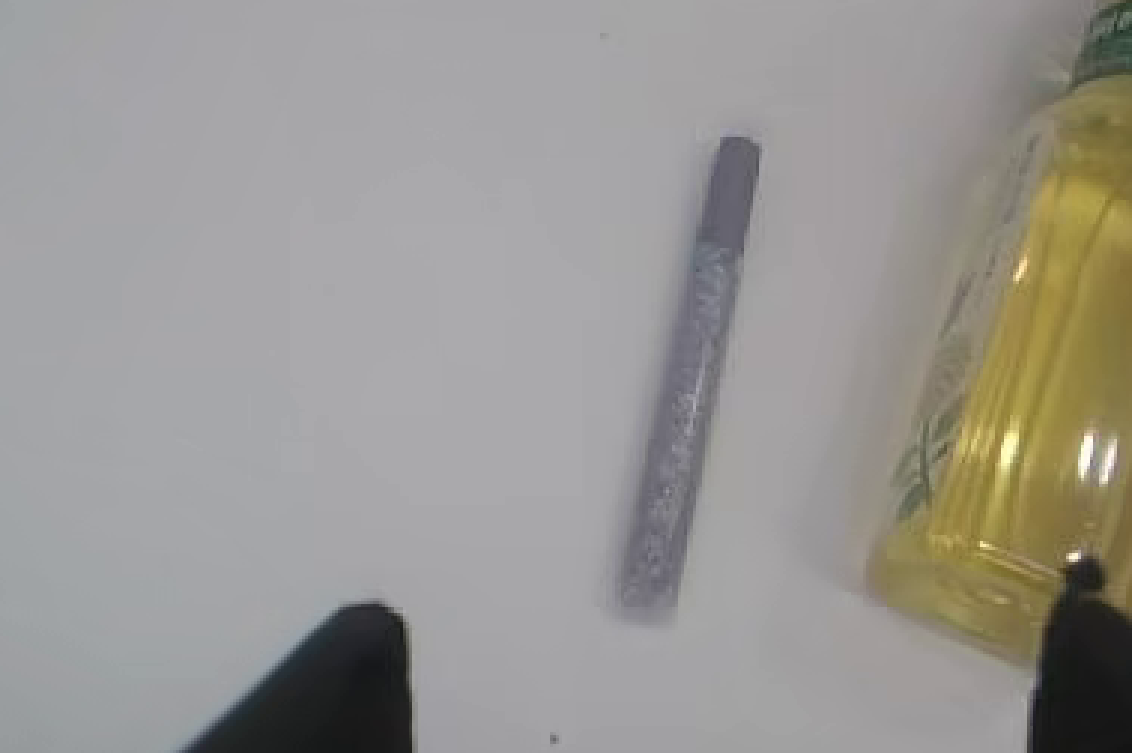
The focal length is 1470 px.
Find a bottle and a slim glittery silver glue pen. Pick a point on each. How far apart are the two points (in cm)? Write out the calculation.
Bottle: pixel (1064, 413), depth ~ 33.0 cm
Slim glittery silver glue pen: pixel (679, 440), depth ~ 35.3 cm
Difference across the image ~ 8.7 cm
Depth difference = 35.3 - 33.0 = 2.3 cm
Straight-line distance = sqrt(difference across the image**2 + depth difference**2) = sqrt(8.7**2 + 2.3**2) = 9.0 cm
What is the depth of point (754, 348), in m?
0.38
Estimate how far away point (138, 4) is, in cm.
37.3
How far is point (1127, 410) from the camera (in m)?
0.33
